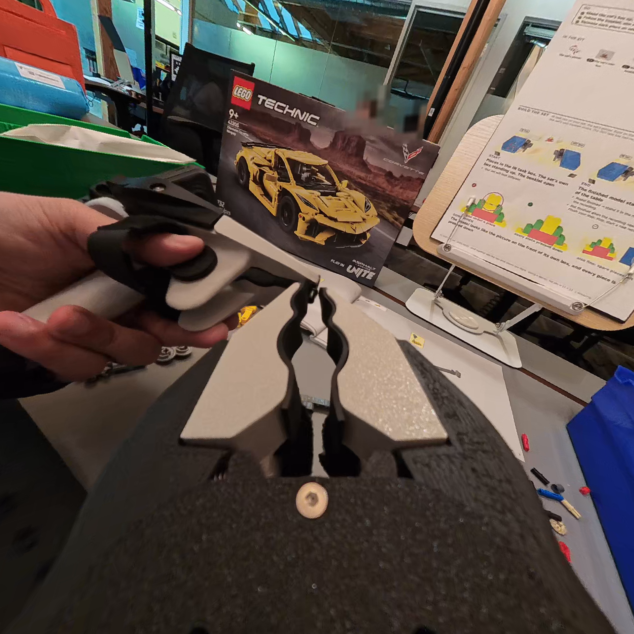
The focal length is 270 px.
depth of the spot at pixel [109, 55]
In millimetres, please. 3539 millimeters
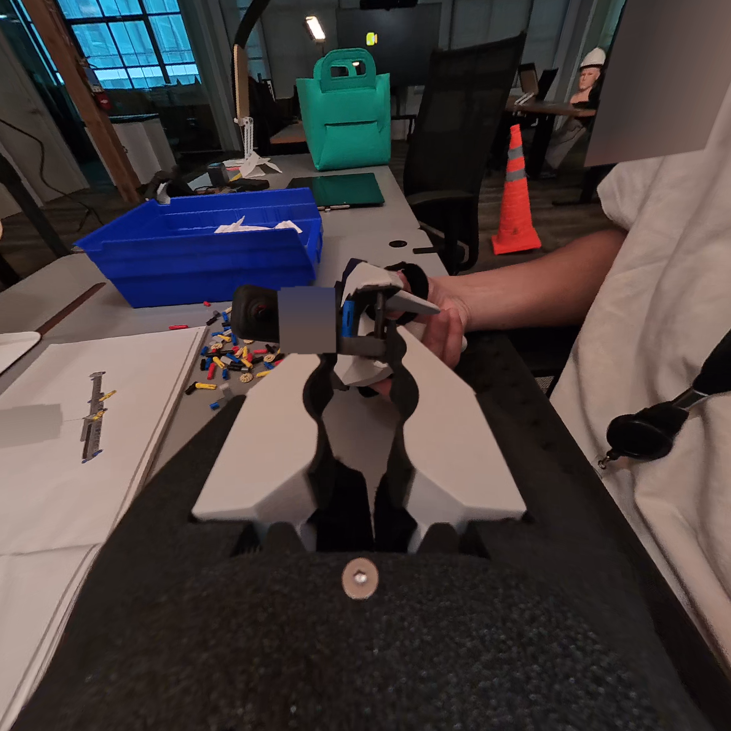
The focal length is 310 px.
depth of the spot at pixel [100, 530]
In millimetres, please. 218 millimeters
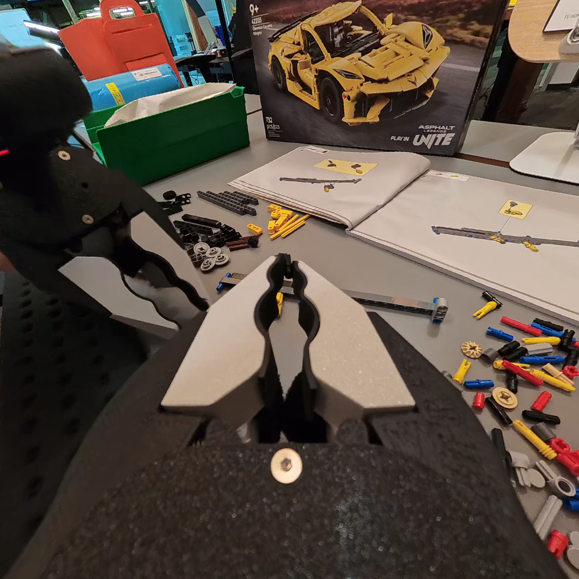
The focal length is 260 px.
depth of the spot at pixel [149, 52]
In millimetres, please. 1084 millimeters
